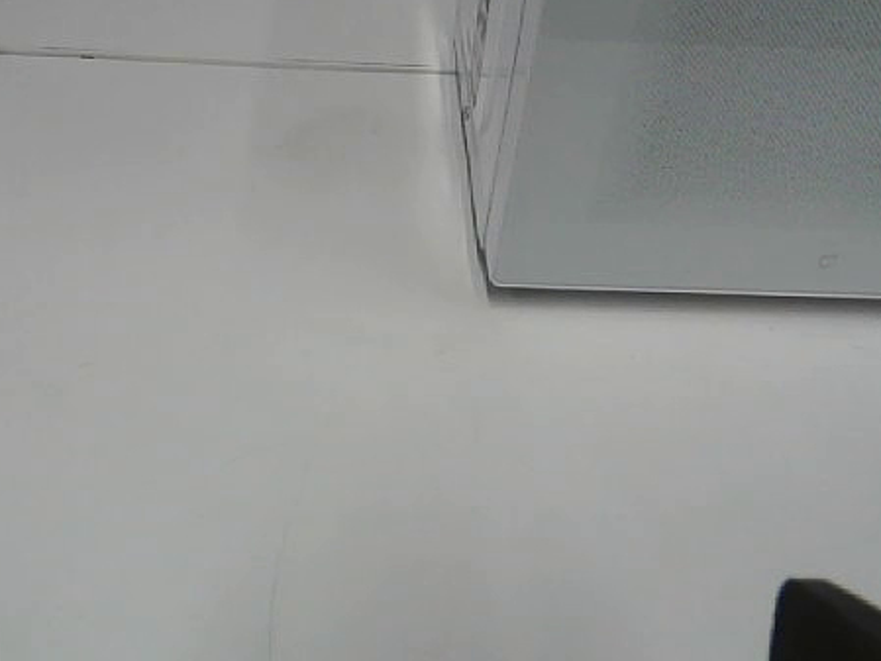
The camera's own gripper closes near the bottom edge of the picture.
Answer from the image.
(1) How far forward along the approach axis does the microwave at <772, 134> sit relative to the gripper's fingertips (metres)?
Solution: 0.363 metres
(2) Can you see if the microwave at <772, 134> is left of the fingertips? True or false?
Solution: false
